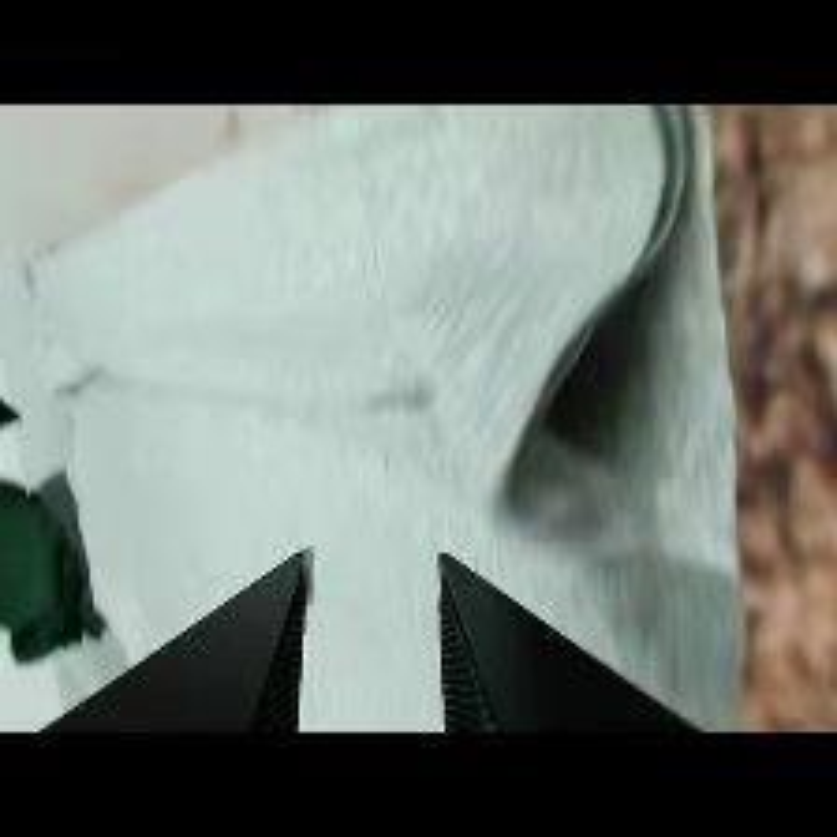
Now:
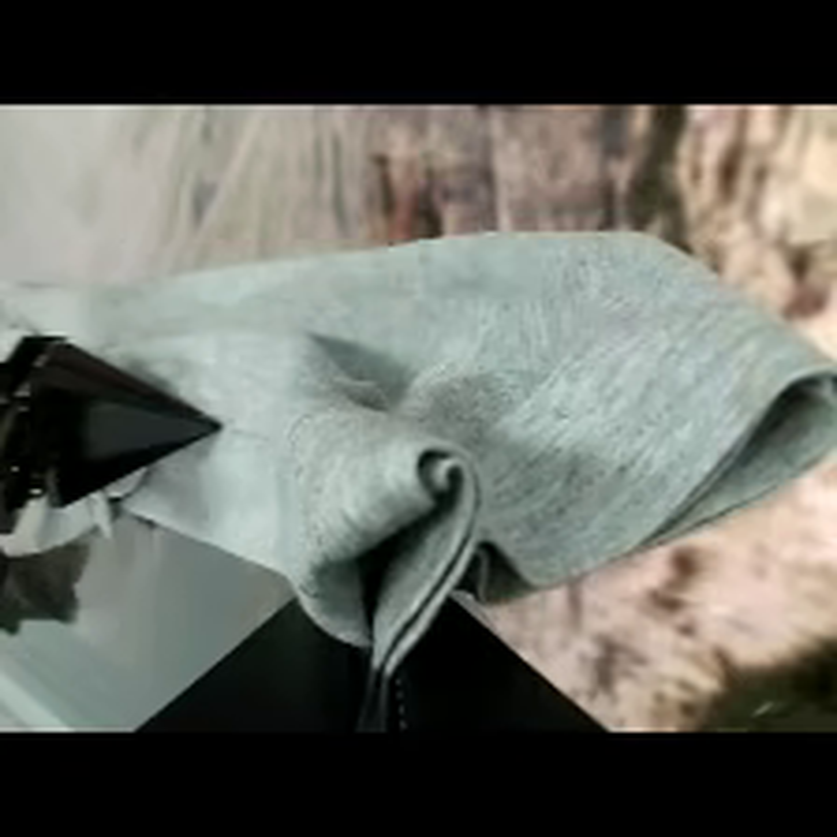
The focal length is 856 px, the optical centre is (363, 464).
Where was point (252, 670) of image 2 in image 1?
on the gripper
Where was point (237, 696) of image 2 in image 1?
on the gripper
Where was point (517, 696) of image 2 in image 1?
on the gripper
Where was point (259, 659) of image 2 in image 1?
on the gripper
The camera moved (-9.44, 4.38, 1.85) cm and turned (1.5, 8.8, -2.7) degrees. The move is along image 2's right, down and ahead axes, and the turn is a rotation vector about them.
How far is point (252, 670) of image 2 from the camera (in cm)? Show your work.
Match in image 1: it moves with the camera, so can't triangulate
Depth by eye ≈ 13.7 cm
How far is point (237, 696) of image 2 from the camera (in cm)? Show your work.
Match in image 1: it moves with the camera, so can't triangulate
Depth by eye ≈ 12.9 cm
